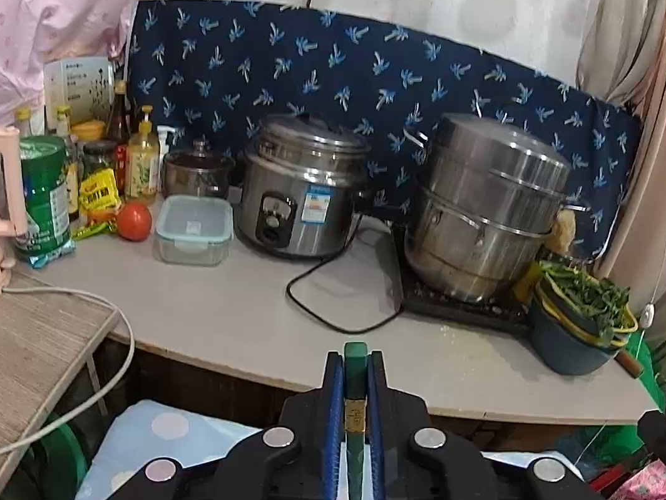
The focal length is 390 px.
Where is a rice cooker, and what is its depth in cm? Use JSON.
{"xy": [301, 188], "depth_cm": 68.2}
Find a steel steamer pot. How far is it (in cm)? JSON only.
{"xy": [486, 207], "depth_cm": 61.3}
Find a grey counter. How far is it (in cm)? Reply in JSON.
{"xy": [241, 307], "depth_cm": 60.2}
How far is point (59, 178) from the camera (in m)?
0.492
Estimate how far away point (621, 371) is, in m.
0.711
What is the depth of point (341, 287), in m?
0.733
